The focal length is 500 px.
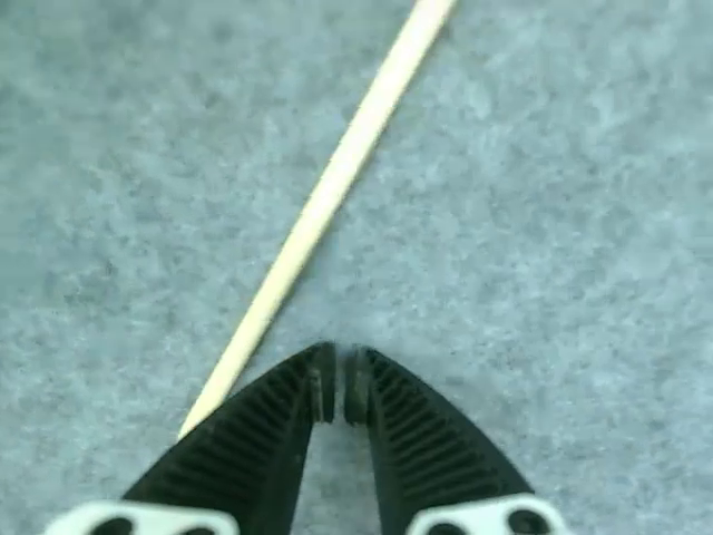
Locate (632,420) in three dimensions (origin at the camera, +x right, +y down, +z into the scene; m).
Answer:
(0.062, 0.036, 0.119)

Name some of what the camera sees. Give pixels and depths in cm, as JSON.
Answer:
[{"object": "chopstick", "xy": [334, 190], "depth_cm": 9.7}]

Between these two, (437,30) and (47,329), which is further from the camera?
(47,329)

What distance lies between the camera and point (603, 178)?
96mm

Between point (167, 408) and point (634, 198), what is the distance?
0.363 feet

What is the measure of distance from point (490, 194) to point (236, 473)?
0.068m

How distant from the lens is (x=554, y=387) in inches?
4.54

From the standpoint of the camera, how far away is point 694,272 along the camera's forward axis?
4.09 inches

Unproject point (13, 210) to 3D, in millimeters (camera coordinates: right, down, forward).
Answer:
(-70, -11, 99)

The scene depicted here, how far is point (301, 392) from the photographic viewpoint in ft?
0.334

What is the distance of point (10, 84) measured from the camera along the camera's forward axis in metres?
0.090

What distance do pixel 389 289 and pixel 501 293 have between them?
0.078 feet

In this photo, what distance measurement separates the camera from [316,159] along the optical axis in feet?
0.311

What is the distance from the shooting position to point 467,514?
7.6cm

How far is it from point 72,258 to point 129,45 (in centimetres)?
4.4

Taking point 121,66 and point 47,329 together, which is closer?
point 121,66

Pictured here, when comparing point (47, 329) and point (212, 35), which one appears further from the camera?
point (47, 329)

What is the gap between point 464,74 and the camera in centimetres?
8.9
